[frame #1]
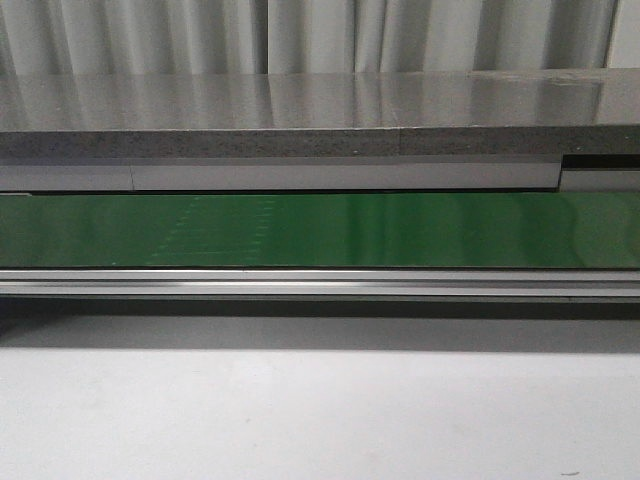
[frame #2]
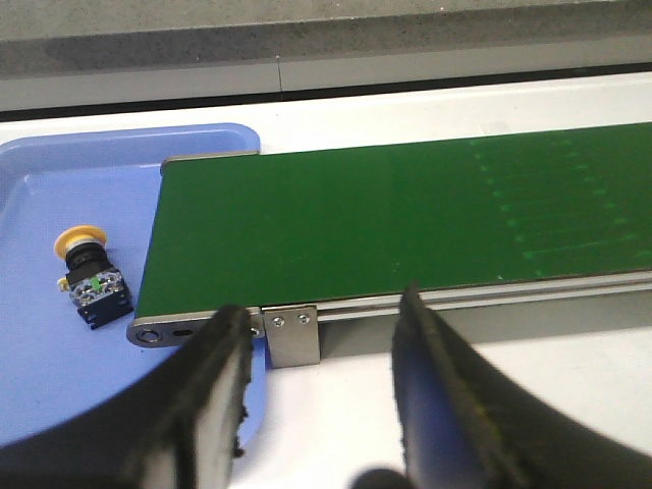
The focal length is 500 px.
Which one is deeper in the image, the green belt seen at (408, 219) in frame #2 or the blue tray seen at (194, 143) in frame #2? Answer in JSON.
{"value": "blue tray"}
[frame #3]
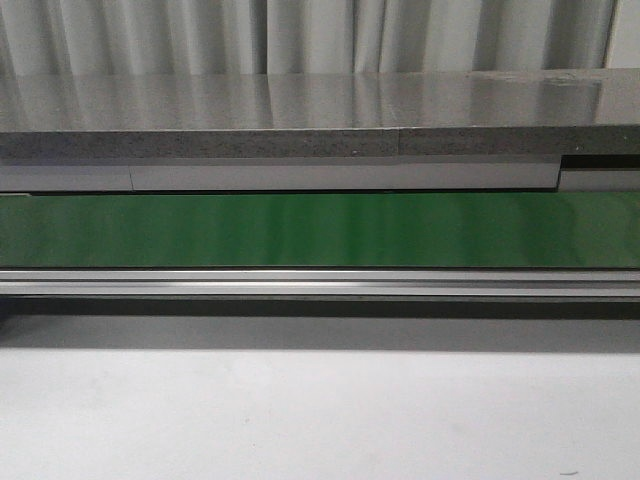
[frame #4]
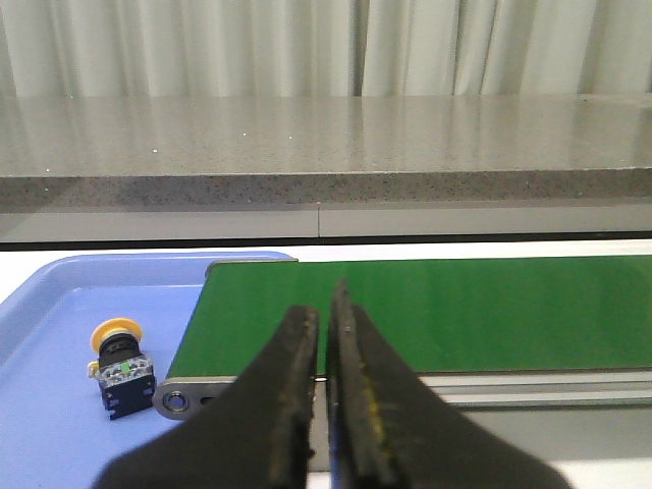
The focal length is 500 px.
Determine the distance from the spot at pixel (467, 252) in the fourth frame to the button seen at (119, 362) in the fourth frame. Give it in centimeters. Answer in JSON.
{"value_cm": 39.8}
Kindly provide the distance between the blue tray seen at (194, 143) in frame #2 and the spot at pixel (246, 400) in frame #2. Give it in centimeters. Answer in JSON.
{"value_cm": 27.4}
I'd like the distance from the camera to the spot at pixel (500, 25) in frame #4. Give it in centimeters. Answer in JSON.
{"value_cm": 100.1}
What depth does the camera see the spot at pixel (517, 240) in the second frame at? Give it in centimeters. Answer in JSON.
{"value_cm": 33.4}
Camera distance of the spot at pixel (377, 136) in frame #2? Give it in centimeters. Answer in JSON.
{"value_cm": 52.6}
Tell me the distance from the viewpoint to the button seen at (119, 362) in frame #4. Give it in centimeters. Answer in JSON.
{"value_cm": 36.7}
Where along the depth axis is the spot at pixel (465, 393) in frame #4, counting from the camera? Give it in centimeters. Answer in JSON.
{"value_cm": 30.3}
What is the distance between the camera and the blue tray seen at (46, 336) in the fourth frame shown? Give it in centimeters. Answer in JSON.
{"value_cm": 44.7}
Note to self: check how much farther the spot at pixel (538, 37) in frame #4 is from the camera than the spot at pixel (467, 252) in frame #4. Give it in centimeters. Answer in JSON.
{"value_cm": 41.3}
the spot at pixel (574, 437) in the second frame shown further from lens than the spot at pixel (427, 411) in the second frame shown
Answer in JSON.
{"value": false}
